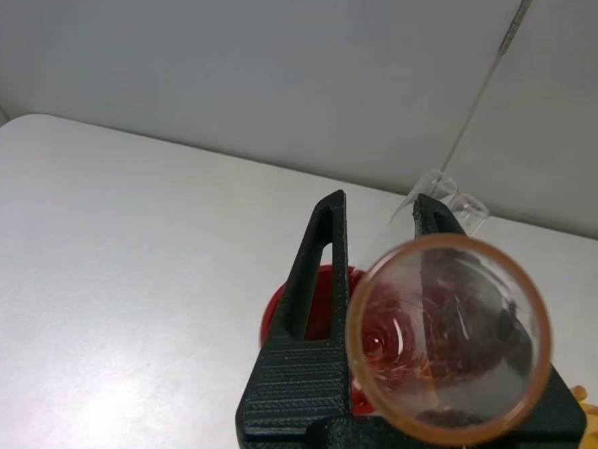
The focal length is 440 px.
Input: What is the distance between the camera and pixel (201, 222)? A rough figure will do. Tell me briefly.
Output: 37 centimeters.
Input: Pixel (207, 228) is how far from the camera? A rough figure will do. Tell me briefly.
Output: 37 centimeters, roughly.
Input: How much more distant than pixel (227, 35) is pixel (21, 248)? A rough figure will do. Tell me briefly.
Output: Estimated 5 centimeters.
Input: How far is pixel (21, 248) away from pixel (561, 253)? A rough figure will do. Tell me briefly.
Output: I'd say 45 centimeters.
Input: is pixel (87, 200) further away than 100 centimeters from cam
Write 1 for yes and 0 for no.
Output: 0
